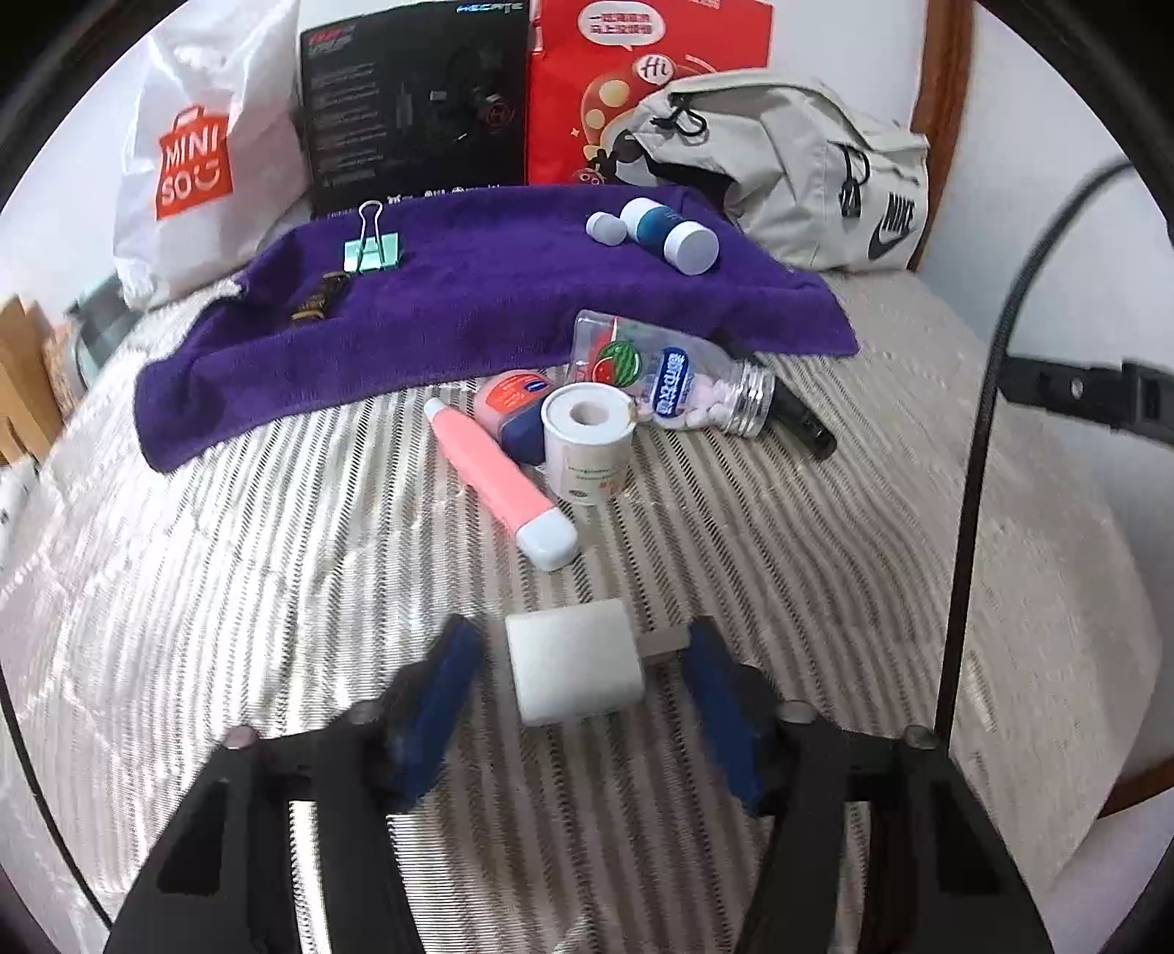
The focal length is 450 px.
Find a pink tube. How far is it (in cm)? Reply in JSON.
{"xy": [500, 478], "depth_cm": 14.6}
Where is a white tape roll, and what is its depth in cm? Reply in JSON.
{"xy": [588, 441], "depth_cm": 13.3}
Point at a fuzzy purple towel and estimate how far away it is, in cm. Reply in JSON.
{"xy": [478, 294], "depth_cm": 17.0}
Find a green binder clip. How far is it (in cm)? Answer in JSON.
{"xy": [375, 250], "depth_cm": 25.1}
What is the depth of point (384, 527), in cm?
14.5
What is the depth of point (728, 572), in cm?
14.1
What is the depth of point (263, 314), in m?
0.208
